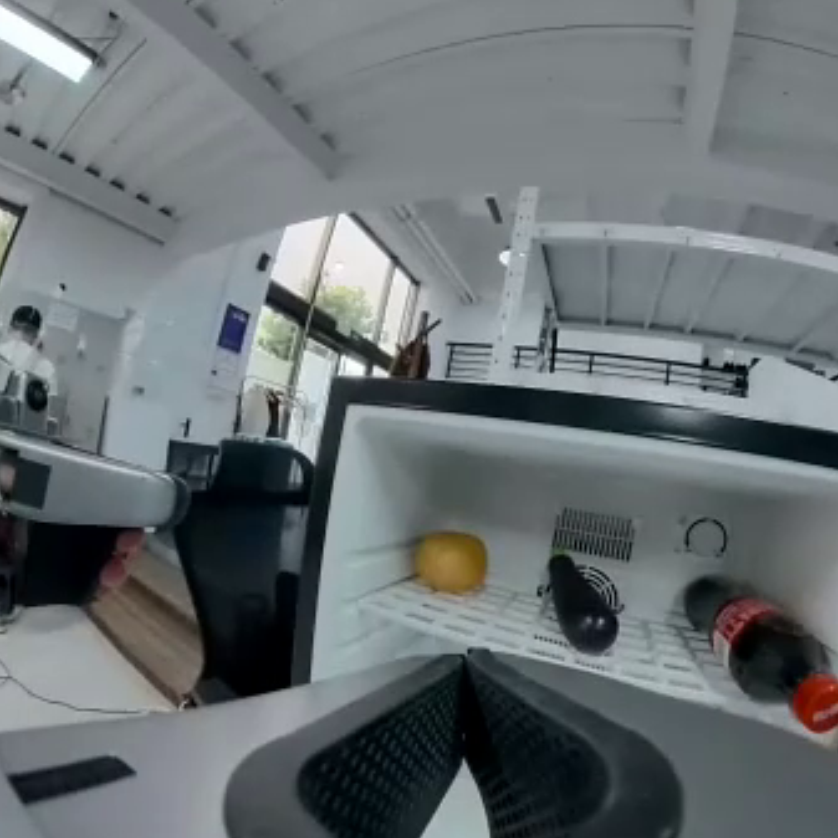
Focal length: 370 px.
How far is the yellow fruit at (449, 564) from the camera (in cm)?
34.5
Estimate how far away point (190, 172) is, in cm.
180.0
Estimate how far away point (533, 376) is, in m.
0.857
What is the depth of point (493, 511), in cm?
43.6
